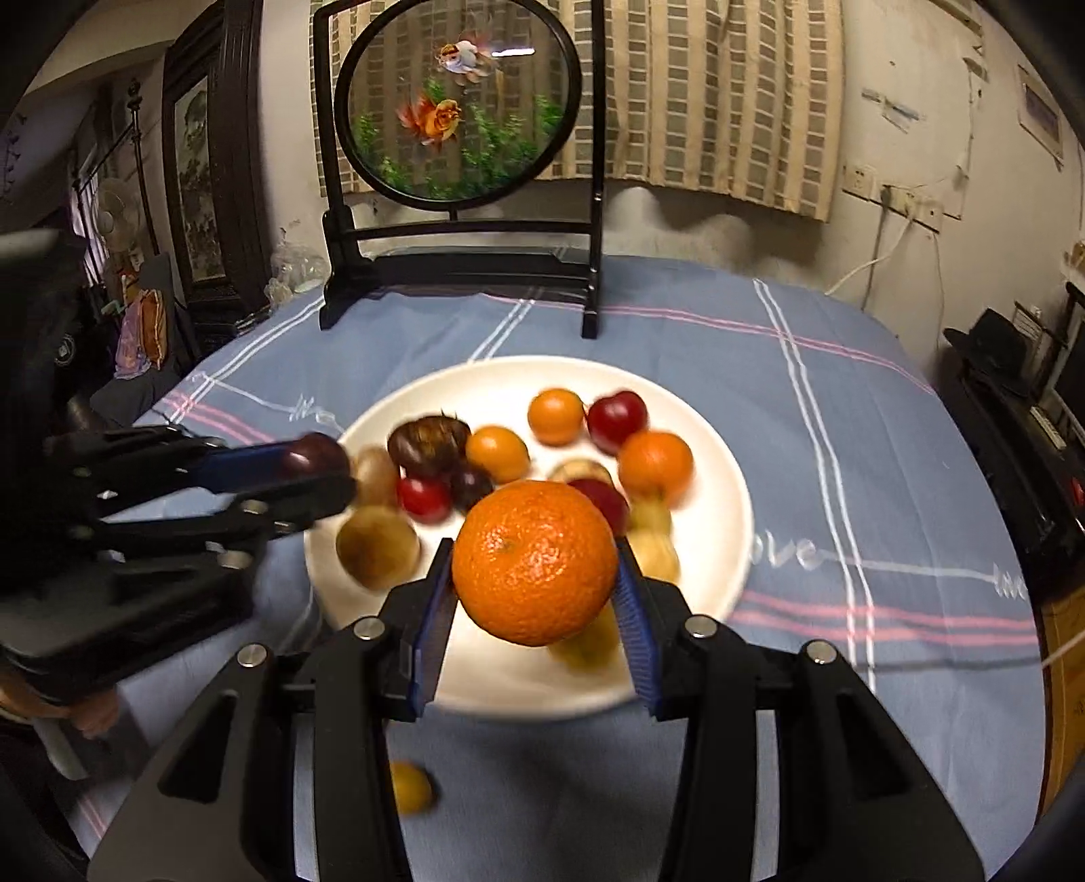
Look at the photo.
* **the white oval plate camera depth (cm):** 17.2
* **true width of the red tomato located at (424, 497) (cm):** 3.1
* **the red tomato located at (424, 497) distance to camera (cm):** 22.9
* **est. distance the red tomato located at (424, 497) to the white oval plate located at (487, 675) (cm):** 10.4
